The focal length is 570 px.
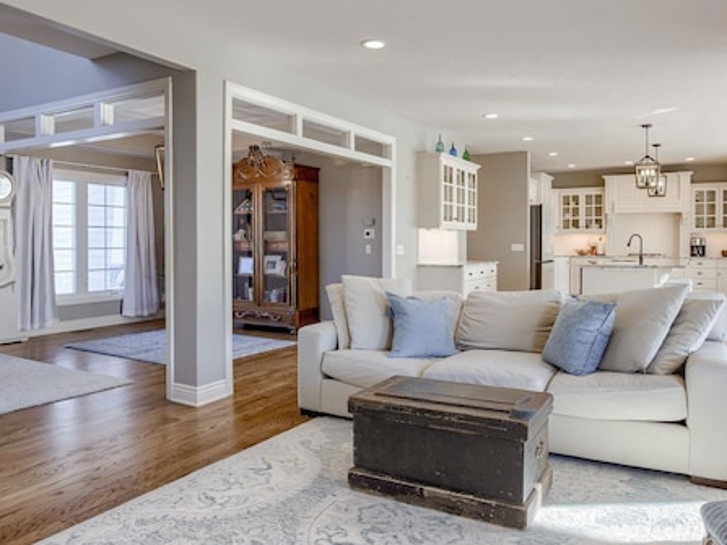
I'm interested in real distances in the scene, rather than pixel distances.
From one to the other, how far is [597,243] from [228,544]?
33.3ft

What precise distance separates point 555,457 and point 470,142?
5.58 m

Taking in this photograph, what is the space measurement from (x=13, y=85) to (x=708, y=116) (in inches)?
279

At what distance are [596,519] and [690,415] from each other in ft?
2.49

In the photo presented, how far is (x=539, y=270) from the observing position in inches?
350

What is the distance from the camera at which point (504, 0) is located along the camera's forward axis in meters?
3.28

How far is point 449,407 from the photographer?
7.83 ft

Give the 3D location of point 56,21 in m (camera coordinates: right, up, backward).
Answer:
(-1.65, 1.35, -3.19)

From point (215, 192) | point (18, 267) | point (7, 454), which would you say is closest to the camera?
point (7, 454)

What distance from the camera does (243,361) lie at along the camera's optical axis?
217 inches

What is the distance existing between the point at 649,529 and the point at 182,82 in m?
3.84

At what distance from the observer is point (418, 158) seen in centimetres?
682

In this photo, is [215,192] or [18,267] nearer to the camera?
[215,192]

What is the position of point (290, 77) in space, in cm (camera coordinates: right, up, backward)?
(-60, 163, -479)

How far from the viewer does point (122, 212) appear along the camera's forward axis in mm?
8231

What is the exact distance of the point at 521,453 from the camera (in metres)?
2.20

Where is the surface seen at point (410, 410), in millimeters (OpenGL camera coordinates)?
(206, -591, -2421)

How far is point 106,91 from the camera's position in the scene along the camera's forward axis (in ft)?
14.9

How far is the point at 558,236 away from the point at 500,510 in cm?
962

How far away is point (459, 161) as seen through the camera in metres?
7.09

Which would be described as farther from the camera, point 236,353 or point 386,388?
point 236,353

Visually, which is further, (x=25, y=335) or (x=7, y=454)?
(x=25, y=335)

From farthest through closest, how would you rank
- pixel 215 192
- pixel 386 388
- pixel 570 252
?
1. pixel 570 252
2. pixel 215 192
3. pixel 386 388
